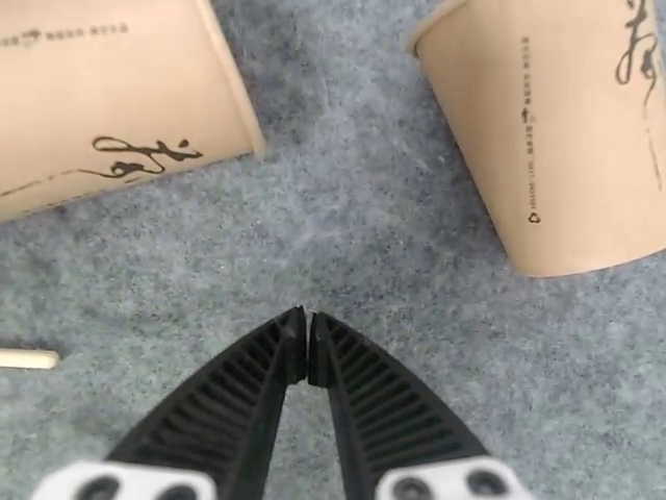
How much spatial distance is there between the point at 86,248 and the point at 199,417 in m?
0.093

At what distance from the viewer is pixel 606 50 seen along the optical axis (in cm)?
11.9

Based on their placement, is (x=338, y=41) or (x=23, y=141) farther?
(x=338, y=41)

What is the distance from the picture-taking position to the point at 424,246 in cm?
17.6

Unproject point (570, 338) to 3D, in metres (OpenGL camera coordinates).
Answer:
(0.093, -0.036, -0.183)

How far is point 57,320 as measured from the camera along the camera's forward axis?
0.154 meters

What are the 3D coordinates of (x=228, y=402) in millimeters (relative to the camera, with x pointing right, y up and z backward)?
(-20, -31, -94)

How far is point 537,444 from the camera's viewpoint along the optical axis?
17.7 cm

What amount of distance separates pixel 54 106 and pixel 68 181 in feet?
0.070

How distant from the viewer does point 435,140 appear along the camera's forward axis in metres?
0.181

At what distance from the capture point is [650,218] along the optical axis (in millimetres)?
131

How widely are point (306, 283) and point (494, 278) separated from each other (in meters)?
0.072

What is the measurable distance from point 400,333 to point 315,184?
0.204 feet

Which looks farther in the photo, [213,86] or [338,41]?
[338,41]

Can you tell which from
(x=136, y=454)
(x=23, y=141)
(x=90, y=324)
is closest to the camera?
(x=136, y=454)

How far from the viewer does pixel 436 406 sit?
0.307 ft

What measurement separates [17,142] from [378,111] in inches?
4.63

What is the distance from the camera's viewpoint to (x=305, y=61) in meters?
0.175

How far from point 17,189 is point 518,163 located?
0.433 ft

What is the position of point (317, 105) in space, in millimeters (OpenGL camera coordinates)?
(-4, 52, -175)

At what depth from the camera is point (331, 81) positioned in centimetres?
17.6

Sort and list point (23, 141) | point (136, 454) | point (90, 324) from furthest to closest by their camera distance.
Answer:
point (90, 324)
point (23, 141)
point (136, 454)

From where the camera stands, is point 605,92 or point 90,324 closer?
point 605,92
